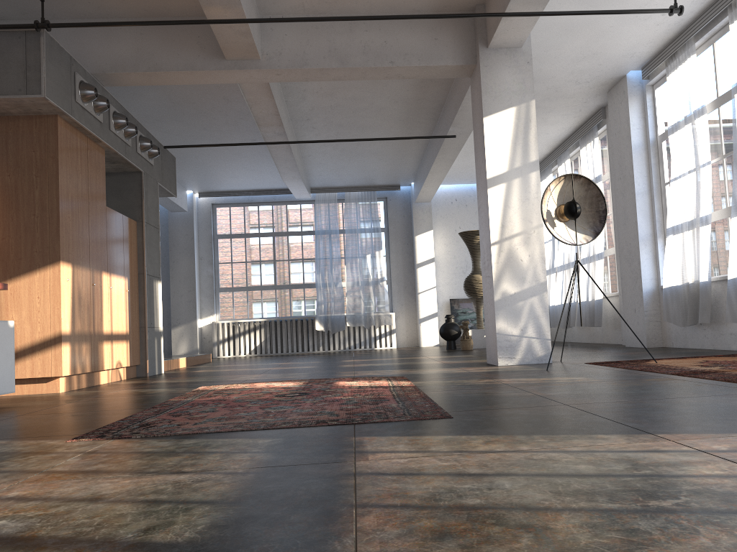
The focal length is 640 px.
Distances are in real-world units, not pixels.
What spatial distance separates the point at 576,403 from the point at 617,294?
7839mm

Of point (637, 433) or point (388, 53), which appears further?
point (388, 53)

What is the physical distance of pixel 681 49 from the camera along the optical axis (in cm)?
811

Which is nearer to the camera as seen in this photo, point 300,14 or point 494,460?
point 494,460

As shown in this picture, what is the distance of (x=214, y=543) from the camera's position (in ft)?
4.46

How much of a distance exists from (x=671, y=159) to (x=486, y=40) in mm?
3275

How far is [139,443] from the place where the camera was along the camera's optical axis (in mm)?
2784

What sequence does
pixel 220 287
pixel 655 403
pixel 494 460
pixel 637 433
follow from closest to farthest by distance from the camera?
pixel 494 460 → pixel 637 433 → pixel 655 403 → pixel 220 287

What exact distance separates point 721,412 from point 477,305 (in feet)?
32.4

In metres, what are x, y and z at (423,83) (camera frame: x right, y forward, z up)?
(0.40, 9.21, 2.98)

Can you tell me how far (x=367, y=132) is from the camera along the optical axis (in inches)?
446

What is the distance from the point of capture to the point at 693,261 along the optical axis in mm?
7928

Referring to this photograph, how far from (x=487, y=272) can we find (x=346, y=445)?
4832 millimetres

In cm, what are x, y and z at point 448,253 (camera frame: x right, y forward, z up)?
(130, 1584, 91)

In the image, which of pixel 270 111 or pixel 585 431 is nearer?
pixel 585 431

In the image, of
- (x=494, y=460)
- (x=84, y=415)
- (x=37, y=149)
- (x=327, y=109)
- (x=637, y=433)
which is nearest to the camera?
(x=494, y=460)

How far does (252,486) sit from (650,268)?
27.4 ft

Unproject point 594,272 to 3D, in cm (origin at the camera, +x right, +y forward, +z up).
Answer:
(348, 1118, 30)

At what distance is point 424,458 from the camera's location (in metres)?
2.13

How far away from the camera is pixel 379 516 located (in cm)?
150

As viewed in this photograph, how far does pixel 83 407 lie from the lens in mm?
4503

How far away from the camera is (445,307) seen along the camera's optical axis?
1574 centimetres

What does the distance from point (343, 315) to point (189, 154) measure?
497 centimetres
